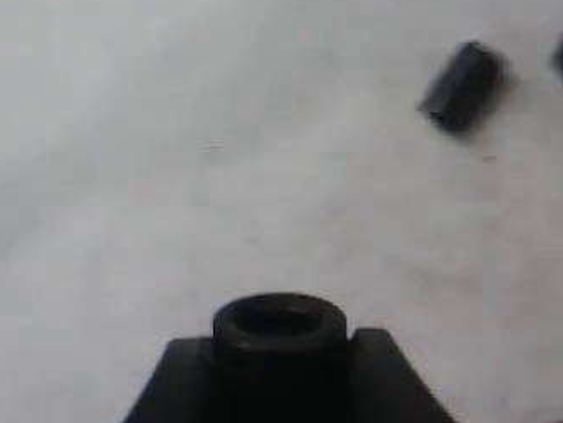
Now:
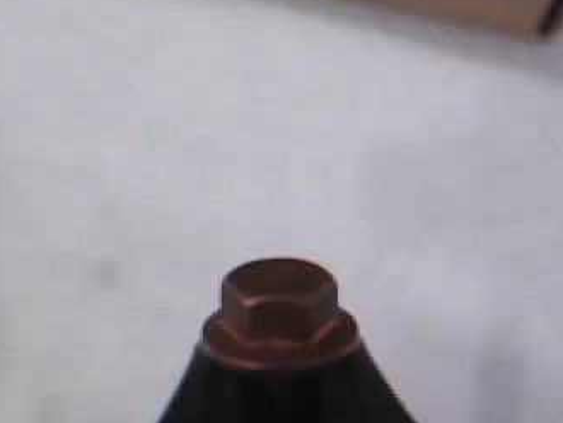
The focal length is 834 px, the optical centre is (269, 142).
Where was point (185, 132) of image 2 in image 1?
out of view
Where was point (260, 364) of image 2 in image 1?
moved
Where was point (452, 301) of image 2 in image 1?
out of view
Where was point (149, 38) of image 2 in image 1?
out of view
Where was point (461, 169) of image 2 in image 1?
out of view
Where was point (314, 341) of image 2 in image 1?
on the gripper
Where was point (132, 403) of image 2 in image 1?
out of view
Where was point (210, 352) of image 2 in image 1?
on the gripper
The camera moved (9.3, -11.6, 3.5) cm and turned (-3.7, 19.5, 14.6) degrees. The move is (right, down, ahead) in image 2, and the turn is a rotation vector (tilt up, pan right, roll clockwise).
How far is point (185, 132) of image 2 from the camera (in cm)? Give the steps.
Match in image 1: out of view, so can't triangulate
Depth by eye ≈ 25.6 cm
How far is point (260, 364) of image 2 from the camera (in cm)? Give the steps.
Match in image 1: it moved, so can't triangulate
Depth by eye ≈ 9.4 cm
